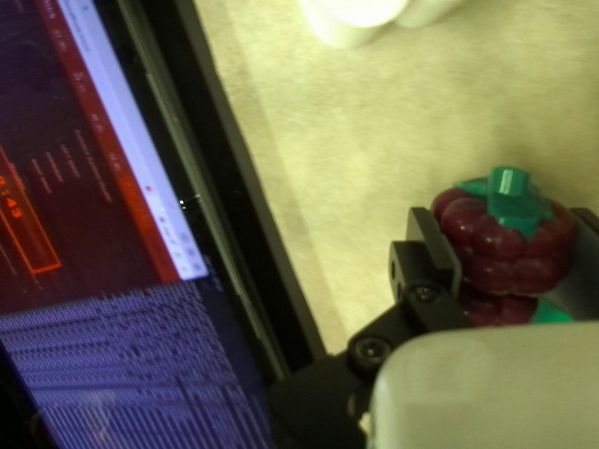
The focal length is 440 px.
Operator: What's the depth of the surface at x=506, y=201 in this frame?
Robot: 13.3 cm
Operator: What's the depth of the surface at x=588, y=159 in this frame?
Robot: 19.5 cm
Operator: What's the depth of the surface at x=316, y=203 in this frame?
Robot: 19.3 cm
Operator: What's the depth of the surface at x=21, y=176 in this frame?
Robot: 20.9 cm
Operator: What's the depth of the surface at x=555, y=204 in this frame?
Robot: 13.8 cm
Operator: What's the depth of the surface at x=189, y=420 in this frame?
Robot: 22.3 cm
